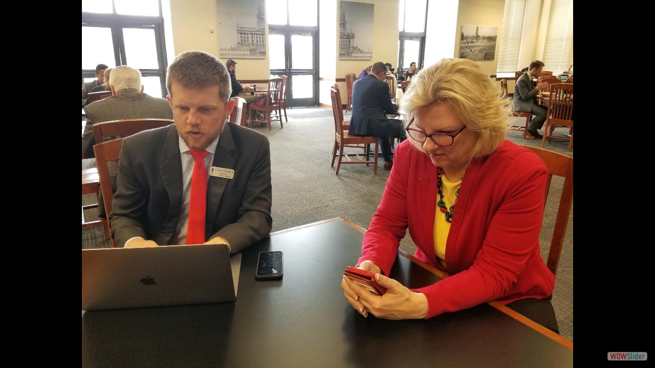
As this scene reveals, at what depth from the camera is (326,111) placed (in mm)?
9570

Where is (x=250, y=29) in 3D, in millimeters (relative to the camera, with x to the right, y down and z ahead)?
(-1722, -3473, 8391)

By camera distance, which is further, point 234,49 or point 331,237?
point 234,49

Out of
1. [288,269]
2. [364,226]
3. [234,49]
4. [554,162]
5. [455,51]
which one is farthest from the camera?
[455,51]

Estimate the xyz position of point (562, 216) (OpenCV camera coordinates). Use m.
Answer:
(0.73, 0.10, 1.16)

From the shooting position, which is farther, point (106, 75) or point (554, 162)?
point (106, 75)

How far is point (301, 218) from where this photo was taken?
125 inches

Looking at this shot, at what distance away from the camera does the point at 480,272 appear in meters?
0.94

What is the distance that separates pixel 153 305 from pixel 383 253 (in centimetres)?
60

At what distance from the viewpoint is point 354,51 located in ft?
31.8

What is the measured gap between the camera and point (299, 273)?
1.00 metres

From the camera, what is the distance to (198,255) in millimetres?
753

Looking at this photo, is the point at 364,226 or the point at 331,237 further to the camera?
the point at 364,226

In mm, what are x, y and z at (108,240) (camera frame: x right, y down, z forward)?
(-1578, 411, 2682)

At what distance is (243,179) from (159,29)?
7963 millimetres

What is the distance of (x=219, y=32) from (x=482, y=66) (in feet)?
26.4

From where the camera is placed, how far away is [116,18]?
7.43 meters

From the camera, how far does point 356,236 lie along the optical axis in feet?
4.00

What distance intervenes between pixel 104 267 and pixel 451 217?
92cm

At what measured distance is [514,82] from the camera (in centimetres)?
1139

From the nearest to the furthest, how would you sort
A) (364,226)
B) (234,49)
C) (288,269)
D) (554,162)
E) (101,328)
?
(101,328), (288,269), (554,162), (364,226), (234,49)

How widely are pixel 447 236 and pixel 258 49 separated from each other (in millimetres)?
8376

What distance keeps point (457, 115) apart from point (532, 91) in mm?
6092
